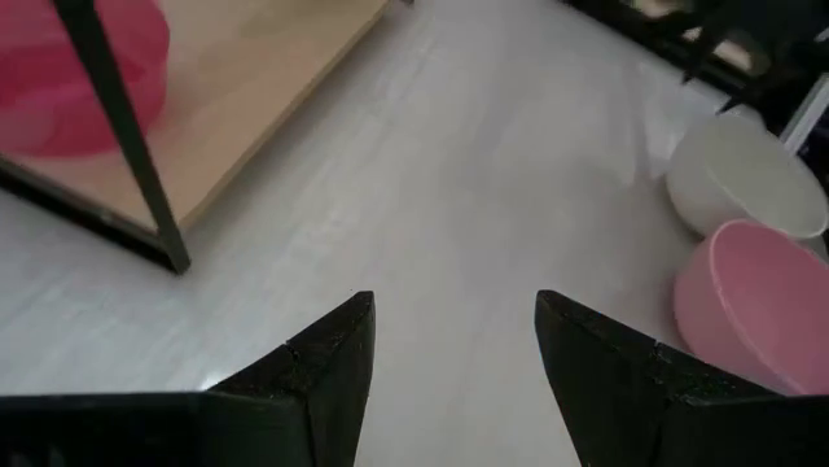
(1) Identify whether the bowl at 753,280 is left or right of the gripper in the image.
Solution: right
(2) Along the line the hand is pointing, how far ahead of the fingertips does the shelf board at 257,49 lie? [cm]
Solution: 23.8 centimetres
(3) Along the direction of approach, how far does the bowl at 753,280 lie ahead of the tips? [cm]
Solution: 24.2 centimetres
(4) If I wanted my jaws lined up with the shelf board at 257,49, how far would I slide sideways? [cm]
Solution: left 13.0 centimetres
(5) For the shelf board at 257,49, give the up-or-down offset from the gripper's boresight in the wrist image. [cm]
Solution: up 8.0 centimetres
